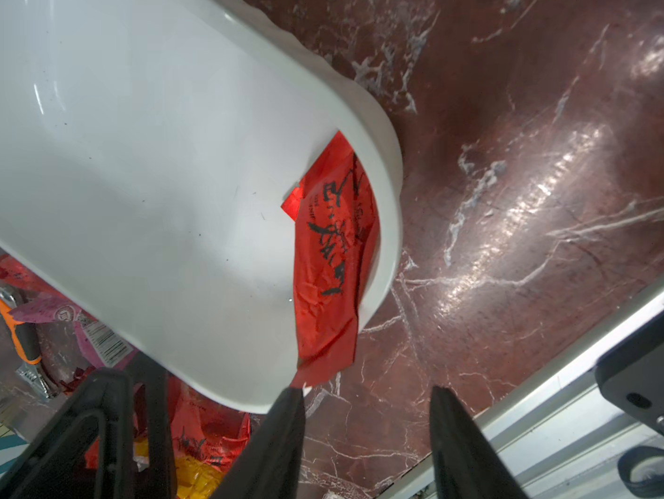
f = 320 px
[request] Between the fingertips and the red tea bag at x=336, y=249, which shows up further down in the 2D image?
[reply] The fingertips
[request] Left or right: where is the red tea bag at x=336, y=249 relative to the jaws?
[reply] Left
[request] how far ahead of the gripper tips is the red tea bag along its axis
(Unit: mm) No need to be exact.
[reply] 42 millimeters
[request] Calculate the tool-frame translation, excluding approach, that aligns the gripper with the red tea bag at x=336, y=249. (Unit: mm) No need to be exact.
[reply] 12 millimeters left, 25 millimeters up
